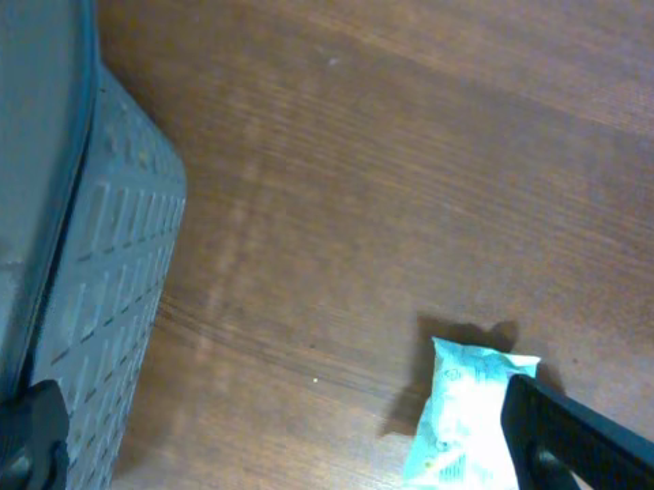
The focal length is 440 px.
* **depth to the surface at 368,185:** 360 mm.
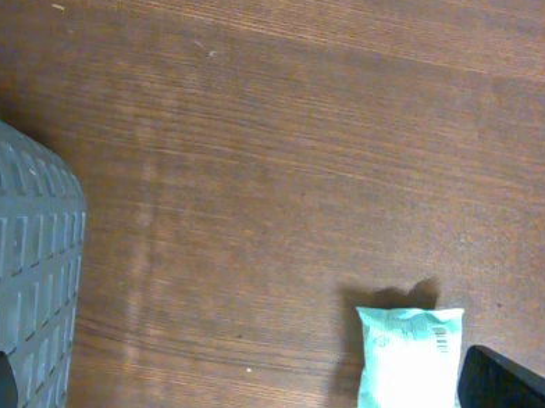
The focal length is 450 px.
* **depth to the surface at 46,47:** 353 mm.
